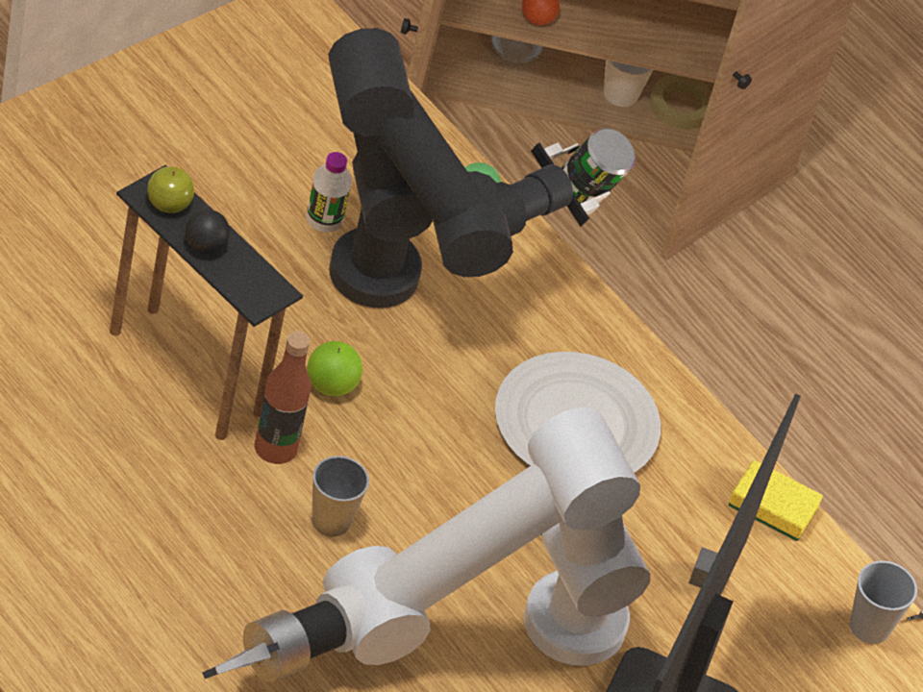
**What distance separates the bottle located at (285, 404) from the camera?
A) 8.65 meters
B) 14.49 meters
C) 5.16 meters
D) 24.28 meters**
C) 5.16 meters

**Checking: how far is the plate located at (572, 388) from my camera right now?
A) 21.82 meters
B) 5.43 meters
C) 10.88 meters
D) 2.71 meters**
B) 5.43 meters

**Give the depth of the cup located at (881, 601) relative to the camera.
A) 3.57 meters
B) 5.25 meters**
B) 5.25 meters

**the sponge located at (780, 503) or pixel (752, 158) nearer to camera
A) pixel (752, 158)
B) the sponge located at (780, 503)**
B) the sponge located at (780, 503)

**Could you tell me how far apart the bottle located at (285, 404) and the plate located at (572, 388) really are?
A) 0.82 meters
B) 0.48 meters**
B) 0.48 meters

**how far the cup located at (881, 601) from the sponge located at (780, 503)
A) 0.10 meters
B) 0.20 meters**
B) 0.20 meters

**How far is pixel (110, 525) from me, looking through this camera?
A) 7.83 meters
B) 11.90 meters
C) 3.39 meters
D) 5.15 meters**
D) 5.15 meters

